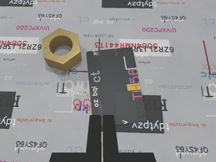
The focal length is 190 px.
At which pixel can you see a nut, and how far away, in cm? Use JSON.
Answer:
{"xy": [58, 42], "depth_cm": 21.1}

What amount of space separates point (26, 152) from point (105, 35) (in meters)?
0.153

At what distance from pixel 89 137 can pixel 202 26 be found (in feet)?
0.715

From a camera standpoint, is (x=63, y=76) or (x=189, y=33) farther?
(x=189, y=33)

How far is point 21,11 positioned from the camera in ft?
0.776

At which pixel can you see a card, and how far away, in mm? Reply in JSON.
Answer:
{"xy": [115, 85], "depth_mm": 205}

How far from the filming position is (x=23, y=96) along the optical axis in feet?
0.646

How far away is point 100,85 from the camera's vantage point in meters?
0.204

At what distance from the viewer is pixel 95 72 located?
0.210 m

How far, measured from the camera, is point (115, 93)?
0.662 feet

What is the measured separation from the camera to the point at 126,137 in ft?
0.613

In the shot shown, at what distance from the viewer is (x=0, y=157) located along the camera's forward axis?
17.5 centimetres

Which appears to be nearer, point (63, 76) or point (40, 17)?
point (63, 76)

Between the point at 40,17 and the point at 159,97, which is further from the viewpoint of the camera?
the point at 40,17

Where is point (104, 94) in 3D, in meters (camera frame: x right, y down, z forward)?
(-0.003, 0.014, 0.201)

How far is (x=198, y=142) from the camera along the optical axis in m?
0.189

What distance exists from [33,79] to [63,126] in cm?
6.2

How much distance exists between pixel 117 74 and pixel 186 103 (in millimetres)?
76

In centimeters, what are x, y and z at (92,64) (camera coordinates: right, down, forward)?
(-1.8, -1.8, 21.3)
